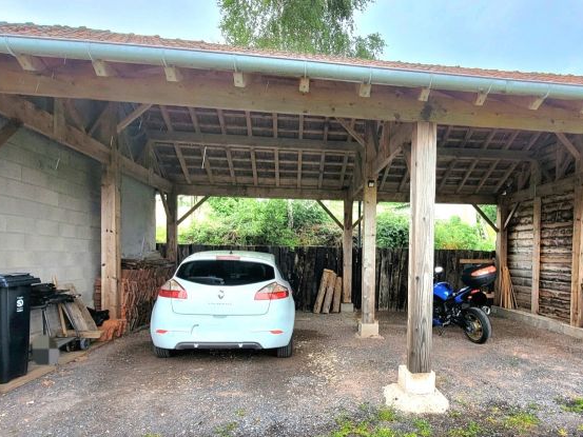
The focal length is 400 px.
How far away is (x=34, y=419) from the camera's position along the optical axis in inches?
134

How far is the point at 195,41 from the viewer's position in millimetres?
4125

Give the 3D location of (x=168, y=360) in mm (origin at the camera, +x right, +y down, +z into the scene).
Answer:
(-1349, 1618, 4870)

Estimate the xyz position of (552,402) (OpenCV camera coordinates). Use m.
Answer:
(2.36, 1.67, 3.26)

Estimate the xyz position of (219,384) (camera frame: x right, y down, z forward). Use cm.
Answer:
(-64, 159, 399)

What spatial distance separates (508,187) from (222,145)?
245 inches

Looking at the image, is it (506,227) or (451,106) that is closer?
(451,106)

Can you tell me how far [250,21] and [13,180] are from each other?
11119mm

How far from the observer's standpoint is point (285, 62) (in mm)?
3086

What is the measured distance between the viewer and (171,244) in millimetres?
9658

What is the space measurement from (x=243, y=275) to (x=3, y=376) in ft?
7.28

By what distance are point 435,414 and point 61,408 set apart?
3.04 meters

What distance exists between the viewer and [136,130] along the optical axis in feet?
24.7

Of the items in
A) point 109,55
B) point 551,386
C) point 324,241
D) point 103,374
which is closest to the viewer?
point 109,55

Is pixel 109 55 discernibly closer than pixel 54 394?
Yes

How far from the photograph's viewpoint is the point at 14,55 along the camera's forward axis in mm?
3197

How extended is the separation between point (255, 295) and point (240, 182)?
517 cm

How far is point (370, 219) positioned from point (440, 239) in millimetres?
9090

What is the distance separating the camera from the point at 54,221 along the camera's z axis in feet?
18.6

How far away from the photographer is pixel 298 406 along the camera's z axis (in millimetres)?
3390

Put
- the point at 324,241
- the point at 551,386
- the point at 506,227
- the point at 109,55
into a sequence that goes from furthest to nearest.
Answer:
the point at 324,241 > the point at 506,227 > the point at 551,386 > the point at 109,55

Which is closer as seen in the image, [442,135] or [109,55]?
[109,55]

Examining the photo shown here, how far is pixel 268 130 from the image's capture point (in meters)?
7.31
